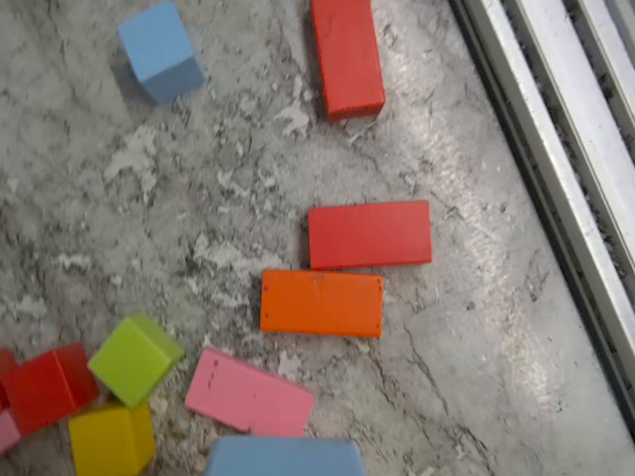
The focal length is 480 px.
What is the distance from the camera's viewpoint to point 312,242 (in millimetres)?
234

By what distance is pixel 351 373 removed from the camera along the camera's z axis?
24.5 cm

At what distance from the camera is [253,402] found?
0.742 feet

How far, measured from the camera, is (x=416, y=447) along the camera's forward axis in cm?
24.5

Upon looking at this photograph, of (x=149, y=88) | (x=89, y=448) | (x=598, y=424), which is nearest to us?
(x=89, y=448)

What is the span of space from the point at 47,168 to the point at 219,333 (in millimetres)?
124

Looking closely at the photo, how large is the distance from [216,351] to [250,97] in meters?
0.125

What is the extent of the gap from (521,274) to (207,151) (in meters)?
0.173

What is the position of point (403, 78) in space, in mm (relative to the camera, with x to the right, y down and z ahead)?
(43, -77, 258)

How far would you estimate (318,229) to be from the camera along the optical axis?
23.4 cm

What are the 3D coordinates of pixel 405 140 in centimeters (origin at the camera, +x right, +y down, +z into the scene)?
(4.5, -4.7, 25.6)

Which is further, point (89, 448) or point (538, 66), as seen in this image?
point (538, 66)

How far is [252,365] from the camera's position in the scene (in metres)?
0.235

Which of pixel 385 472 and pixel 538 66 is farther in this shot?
pixel 538 66

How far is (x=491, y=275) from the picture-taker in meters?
0.253

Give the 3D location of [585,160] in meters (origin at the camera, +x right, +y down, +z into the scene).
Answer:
(0.135, -0.037, 0.261)

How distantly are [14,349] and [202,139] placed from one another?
0.471ft

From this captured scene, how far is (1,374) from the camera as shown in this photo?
21.5cm

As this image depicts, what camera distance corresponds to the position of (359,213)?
0.236 m

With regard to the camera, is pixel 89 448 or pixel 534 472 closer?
pixel 89 448

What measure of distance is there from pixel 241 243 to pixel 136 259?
0.185 feet

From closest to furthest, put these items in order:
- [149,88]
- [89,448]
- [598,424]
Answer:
[89,448], [149,88], [598,424]

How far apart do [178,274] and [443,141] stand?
153 millimetres
